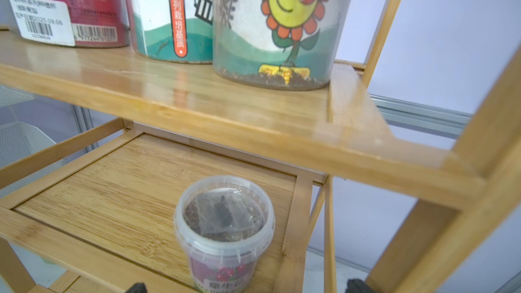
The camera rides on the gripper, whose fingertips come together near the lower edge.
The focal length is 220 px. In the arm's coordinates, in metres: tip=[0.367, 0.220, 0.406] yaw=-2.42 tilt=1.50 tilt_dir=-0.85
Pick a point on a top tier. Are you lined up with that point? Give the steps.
Top tier: pixel (275, 134)
Where the gripper would land if it went straight down: (246, 292)
Error right in the picture ~ 0.002 m
Error up in the picture ~ 0.004 m
Picture right, in the arm's axes = (cos(yaw), sin(yaw)) = (cos(-2.42), sin(-2.42)) = (-0.751, -0.661)
Picture up, in the arm's axes = (-sin(yaw), cos(yaw)) = (0.661, -0.751)
Move = error right * picture right + error up * picture up = 0.002 * (-0.751, -0.661) + 0.004 * (0.661, -0.751) = (0.001, -0.004) m
Target = tip + move = (0.367, 0.220) + (0.001, -0.004) = (0.368, 0.216) m
Length of the move = sqrt(0.001**2 + (-0.004)**2) = 0.004 m
Lined up (within 0.02 m)? 0.004 < 0.02, so yes
